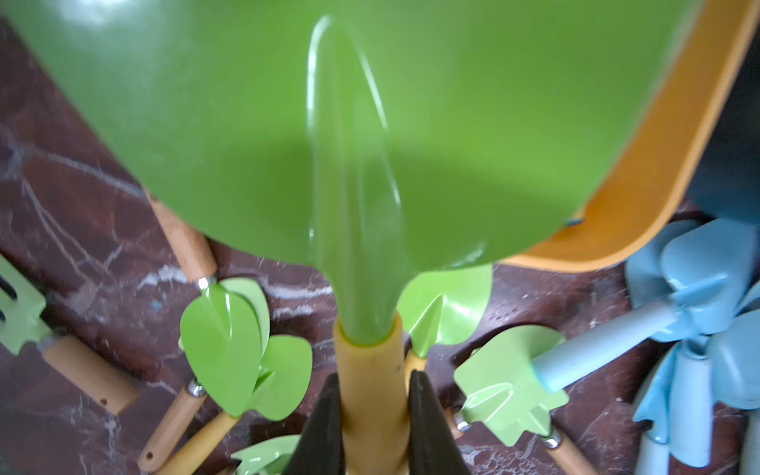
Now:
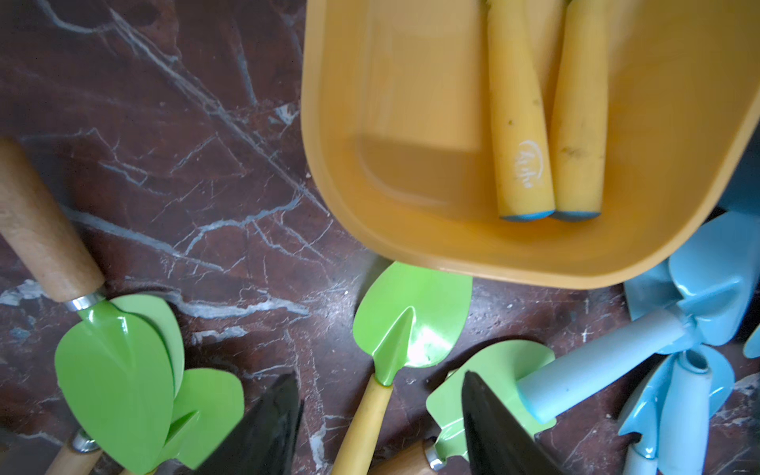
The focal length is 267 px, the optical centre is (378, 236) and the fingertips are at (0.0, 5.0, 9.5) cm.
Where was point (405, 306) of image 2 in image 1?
[438, 293]
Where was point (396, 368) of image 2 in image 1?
[429, 344]
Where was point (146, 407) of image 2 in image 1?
[240, 363]
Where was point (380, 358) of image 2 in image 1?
[416, 335]
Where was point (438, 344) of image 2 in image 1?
[463, 325]
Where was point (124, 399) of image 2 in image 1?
[225, 357]
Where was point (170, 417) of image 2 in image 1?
[257, 372]
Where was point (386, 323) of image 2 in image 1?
[421, 307]
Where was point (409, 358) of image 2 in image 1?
[440, 336]
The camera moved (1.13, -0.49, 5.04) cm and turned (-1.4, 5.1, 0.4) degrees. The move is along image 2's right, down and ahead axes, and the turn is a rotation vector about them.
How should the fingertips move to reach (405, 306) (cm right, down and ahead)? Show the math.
In image 1: (438, 293)
Lens distortion: small
With the camera's turn undone = (438, 293) rotated by (1.4, -5.1, -0.4) degrees = (414, 285)
Shift in y = 285 - 306 = -21 px
Pixels from centre = 285 - 236 = 49 px
Depth = (focal length * move down - pixels from centre * move ahead) / shift = (267 * (-0.49) - 49 * 5.04) / (-21) = (-130.83 - 246.96) / (-21) = -377.79 / (-21) = 18.0 cm
Right of the camera ≈ 1.8 cm
Down from the camera ≈ 4.5 cm
From the fingertips = (right, down, depth) - fingertips = (1.8, 4.5, 18.0) - (0.0, 5.0, 9.5) = (1.8, -0.5, 8.5) cm
If I closed now, would that point be between the fingertips? no
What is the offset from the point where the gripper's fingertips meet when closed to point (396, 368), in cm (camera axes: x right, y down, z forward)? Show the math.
In image 1: (429, 344)
Lens distortion: small
With the camera's turn undone = (429, 344) rotated by (1.4, -5.1, -0.4) degrees = (405, 335)
Shift in y = 335 - 368 = -33 px
Pixels from centre = 335 - 236 = 99 px
Depth = (focal length * move down - pixels from centre * move ahead) / shift = (267 * (-0.49) - 99 * 5.04) / (-33) = (-130.83 - 498.96) / (-33) = -629.79 / (-33) = 19.1 cm
Right of the camera ≈ 1.3 cm
Down from the camera ≈ 8.9 cm
From the fingertips = (right, down, depth) - fingertips = (1.3, 8.9, 19.1) - (0.0, 5.0, 9.5) = (1.3, 3.9, 9.6) cm
If I closed now, would that point be between the fingertips? no
